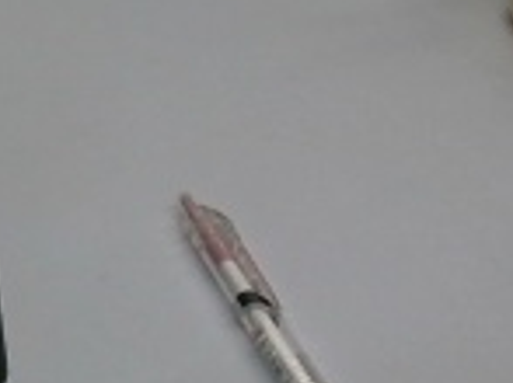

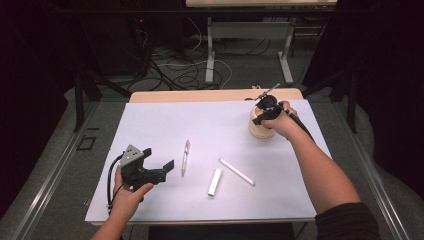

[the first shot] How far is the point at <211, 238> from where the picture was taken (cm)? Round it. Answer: 26 cm
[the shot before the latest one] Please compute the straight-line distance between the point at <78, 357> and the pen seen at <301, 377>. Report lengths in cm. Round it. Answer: 7 cm
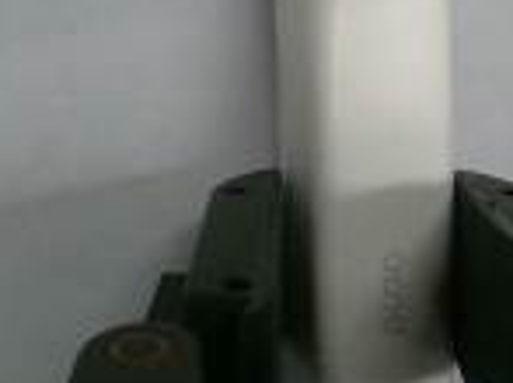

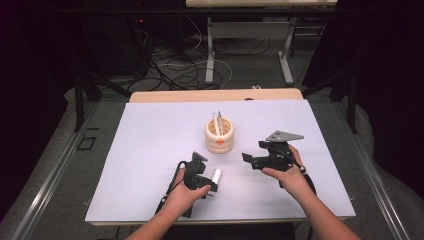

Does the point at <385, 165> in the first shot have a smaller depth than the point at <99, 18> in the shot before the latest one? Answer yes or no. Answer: no
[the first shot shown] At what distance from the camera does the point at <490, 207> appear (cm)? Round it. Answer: 31 cm
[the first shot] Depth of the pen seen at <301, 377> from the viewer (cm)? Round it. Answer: 22 cm
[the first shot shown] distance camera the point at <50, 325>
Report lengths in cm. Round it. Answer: 24 cm
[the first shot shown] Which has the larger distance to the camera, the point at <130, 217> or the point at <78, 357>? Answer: the point at <130, 217>
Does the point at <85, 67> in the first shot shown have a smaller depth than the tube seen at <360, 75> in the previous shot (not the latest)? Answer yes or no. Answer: no
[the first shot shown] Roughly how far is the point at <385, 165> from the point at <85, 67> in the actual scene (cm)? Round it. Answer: 14 cm
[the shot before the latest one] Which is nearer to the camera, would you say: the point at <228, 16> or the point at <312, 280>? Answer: the point at <312, 280>
